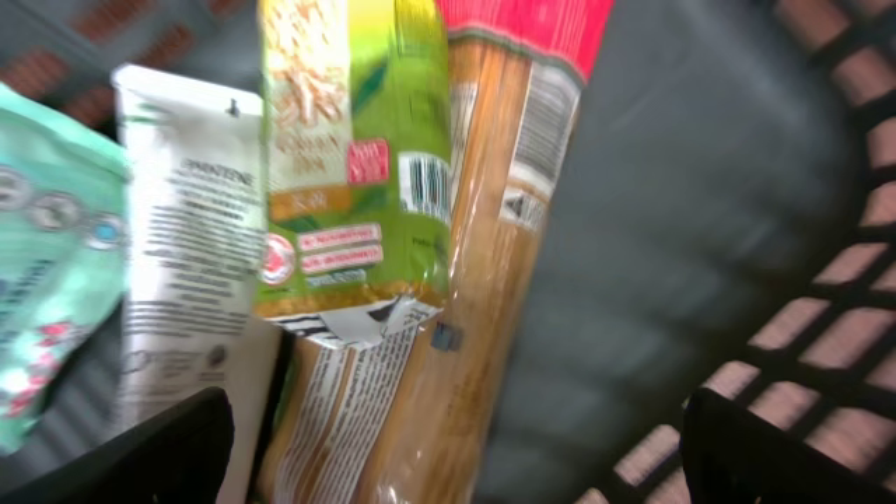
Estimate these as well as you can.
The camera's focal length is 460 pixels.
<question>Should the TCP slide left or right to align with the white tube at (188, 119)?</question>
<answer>Going by the photo, left.</answer>
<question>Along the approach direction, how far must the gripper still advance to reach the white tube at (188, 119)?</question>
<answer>That'd be 3.4in.</answer>
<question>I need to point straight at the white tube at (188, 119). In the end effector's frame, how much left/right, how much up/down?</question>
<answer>Move the gripper 3.5in to the left and 1.8in up.</answer>
